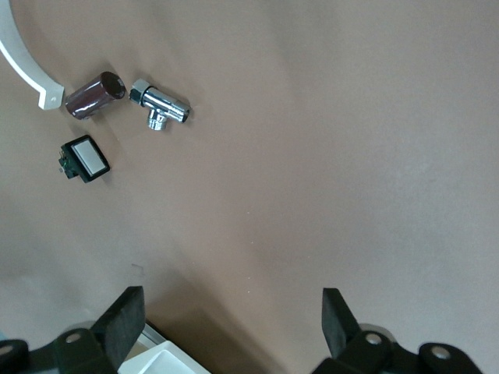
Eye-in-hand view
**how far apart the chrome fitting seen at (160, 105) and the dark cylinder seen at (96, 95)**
67 mm

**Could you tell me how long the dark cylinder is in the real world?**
66 mm

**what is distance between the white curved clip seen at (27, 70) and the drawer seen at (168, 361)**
367 mm

